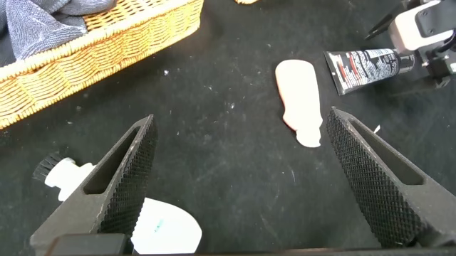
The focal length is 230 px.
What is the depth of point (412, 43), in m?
0.24
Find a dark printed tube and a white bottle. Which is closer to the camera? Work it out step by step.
Dark printed tube: pixel (360, 67), depth: about 34.8 cm
White bottle: pixel (295, 71), depth: about 30.0 cm
Compare the depths: 30.0 < 34.8
Closer to the camera: white bottle
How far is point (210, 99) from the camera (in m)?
0.28
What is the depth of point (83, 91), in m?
0.24
